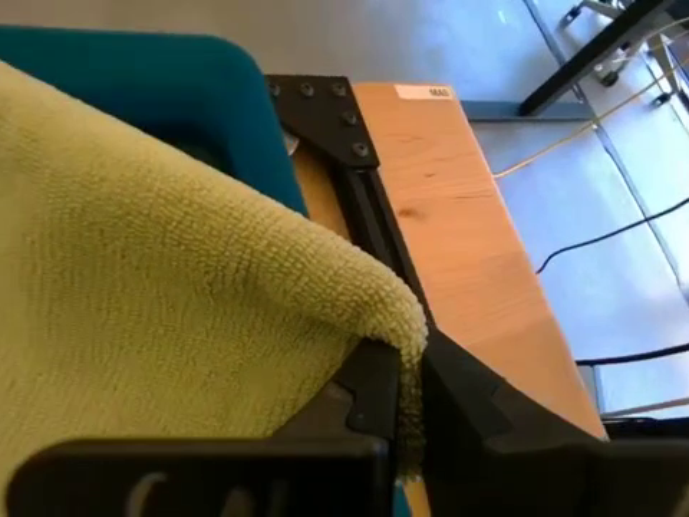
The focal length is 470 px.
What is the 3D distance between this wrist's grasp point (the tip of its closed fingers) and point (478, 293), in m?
0.184

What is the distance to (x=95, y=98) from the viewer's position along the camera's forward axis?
0.201m

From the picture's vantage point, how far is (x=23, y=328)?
122mm

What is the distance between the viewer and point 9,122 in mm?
114

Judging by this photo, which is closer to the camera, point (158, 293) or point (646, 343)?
point (158, 293)

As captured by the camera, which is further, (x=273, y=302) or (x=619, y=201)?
(x=619, y=201)

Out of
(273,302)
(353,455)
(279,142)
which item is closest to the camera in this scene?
(353,455)

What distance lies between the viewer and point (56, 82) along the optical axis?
0.187 meters

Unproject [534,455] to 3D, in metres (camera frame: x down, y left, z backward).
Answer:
(0.019, -0.018, -0.043)

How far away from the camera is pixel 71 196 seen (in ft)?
0.357

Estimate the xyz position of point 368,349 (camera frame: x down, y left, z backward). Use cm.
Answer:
(1.6, -0.4, -8.4)

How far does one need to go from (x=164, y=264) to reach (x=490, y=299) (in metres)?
0.219

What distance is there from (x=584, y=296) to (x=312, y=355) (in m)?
1.615

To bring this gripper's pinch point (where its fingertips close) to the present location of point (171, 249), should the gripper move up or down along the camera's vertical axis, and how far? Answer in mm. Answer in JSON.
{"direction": "up", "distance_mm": 20}

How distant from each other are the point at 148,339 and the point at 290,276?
0.143 ft

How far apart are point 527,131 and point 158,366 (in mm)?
1814

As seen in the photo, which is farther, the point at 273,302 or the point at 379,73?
the point at 379,73

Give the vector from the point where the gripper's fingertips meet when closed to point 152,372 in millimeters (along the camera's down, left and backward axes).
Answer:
(10, 63, -8)

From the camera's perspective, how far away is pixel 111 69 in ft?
0.626

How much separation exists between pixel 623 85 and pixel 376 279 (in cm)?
255.6

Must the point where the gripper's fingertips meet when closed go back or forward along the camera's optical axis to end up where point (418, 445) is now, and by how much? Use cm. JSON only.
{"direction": "back", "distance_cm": 2.3}

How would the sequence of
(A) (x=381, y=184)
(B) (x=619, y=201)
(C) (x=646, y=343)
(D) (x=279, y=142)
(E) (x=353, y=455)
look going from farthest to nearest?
1. (B) (x=619, y=201)
2. (C) (x=646, y=343)
3. (A) (x=381, y=184)
4. (D) (x=279, y=142)
5. (E) (x=353, y=455)

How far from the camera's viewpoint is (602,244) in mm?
1631

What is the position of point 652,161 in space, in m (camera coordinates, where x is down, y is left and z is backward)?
(-0.422, -1.342, -1.954)

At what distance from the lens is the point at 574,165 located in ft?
5.705

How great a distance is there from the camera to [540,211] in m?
1.565

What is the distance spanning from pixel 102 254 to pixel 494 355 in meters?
0.219
